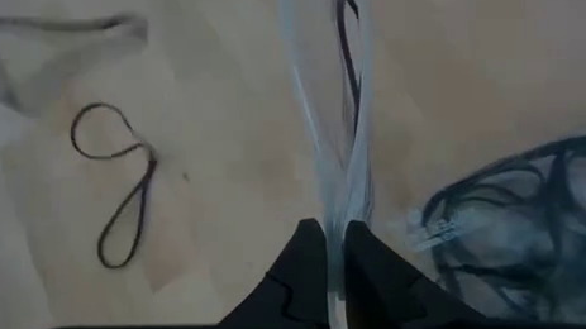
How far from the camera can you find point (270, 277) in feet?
0.23

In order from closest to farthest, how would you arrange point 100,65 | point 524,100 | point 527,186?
1. point 527,186
2. point 524,100
3. point 100,65

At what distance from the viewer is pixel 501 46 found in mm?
244

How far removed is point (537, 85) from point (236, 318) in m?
0.24

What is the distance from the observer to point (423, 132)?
249 mm

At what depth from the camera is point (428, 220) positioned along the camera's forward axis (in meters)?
0.21

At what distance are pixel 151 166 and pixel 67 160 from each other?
77 mm

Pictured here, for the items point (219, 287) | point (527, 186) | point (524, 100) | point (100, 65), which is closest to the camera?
point (527, 186)

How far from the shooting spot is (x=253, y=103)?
11.10 inches

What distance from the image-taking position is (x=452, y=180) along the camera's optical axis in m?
0.24

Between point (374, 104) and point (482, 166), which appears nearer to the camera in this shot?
point (482, 166)

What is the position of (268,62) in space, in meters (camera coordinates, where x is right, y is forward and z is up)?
(-0.017, 0.284, 0.070)

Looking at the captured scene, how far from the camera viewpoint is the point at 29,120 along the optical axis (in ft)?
1.10

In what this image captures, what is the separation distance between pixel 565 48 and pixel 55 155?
1.181ft

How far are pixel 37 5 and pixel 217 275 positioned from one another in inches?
11.20

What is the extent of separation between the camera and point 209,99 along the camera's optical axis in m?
0.29

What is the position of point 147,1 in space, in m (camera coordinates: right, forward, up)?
(-0.114, 0.319, 0.127)

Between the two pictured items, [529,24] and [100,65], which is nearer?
[529,24]

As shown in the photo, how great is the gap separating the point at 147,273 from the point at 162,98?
127mm

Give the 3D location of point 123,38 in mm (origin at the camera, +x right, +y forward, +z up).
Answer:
(-134, 321, 99)

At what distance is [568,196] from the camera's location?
196 mm

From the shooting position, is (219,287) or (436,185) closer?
(436,185)

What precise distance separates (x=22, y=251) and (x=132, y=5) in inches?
8.37
